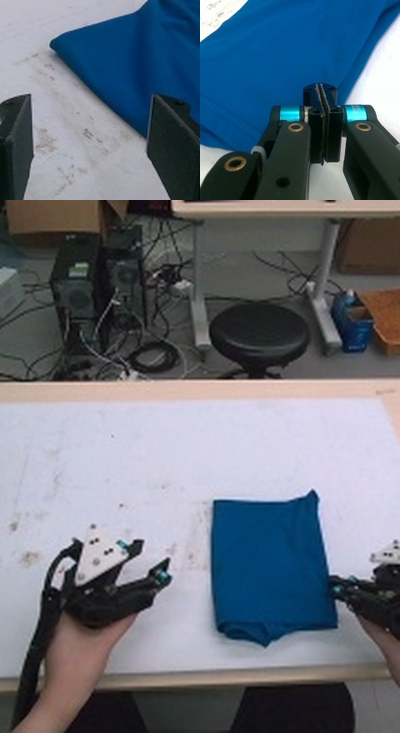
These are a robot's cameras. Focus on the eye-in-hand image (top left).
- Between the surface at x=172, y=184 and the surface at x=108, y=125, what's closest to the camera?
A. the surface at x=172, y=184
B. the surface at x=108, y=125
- A
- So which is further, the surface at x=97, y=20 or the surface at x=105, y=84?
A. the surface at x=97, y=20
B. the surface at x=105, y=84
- A
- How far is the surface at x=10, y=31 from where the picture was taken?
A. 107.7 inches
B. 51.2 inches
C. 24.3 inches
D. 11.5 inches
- D
